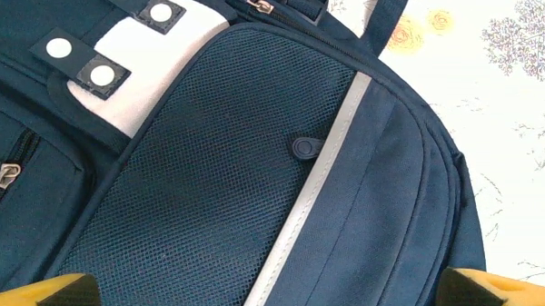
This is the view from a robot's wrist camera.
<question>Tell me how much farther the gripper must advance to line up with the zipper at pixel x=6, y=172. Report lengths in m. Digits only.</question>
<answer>0.104</answer>
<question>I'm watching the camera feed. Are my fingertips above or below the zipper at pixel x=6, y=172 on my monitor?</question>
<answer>below</answer>
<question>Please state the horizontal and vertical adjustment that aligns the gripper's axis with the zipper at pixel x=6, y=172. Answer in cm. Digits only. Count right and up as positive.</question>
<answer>(-14.5, -2.1)</answer>
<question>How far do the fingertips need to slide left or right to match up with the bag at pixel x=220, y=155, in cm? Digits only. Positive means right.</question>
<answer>-2.5</answer>
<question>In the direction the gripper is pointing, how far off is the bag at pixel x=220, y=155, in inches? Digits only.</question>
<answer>4.3</answer>
